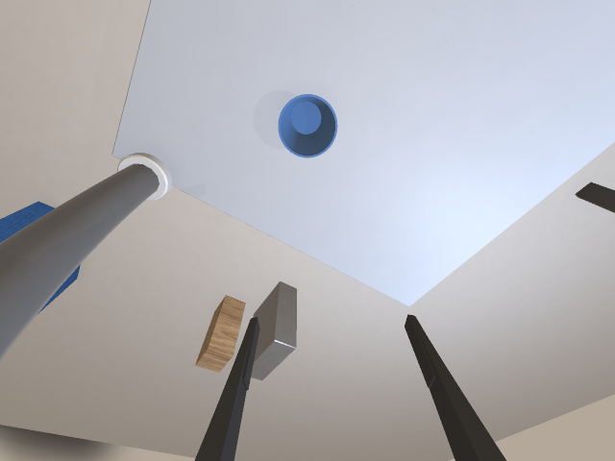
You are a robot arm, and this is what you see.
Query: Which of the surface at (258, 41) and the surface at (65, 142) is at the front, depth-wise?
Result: the surface at (258, 41)
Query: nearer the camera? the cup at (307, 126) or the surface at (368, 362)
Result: the cup at (307, 126)
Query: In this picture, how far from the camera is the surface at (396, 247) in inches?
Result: approx. 23.3 in
